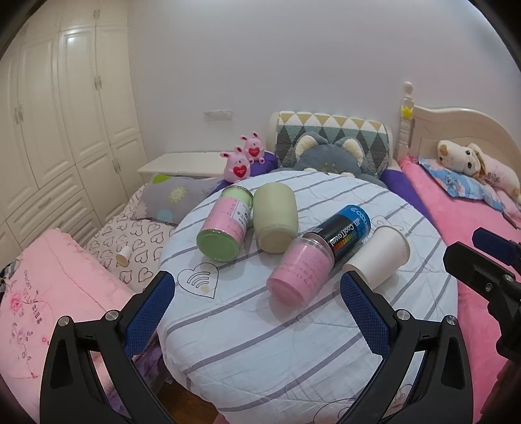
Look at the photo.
**How far is the white paper cup located at (x=378, y=254) from the pink-and-green jar located at (x=225, y=228)?**
Roughly 21.1 centimeters

**How far does the cream cup located at (x=275, y=222) lie from the point of view of this shot?**
Roughly 29.3 centimeters

**Edge to edge, how wide is the cream cup located at (x=275, y=222)?**
Roughly 7.2 centimeters

**So how far away from us is the pink jar located at (x=300, y=272) in this picture?**
Roughly 21.7 centimeters

**What's the camera's distance to the white paper cup located at (x=378, y=254)?**
Roughly 22.1 centimeters

**which one closer to camera, the pink-and-green jar located at (x=225, y=228) or the round striped table located at (x=293, y=342)?**
The round striped table

**Tell me the distance from the viewpoint to the black-and-blue CoolTowel can located at (x=345, y=233).**
Roughly 26.2 centimeters

**Estimate the pink-and-green jar located at (x=225, y=228)'s real width, not how big it looks in the image.**
Roughly 6.4 centimeters

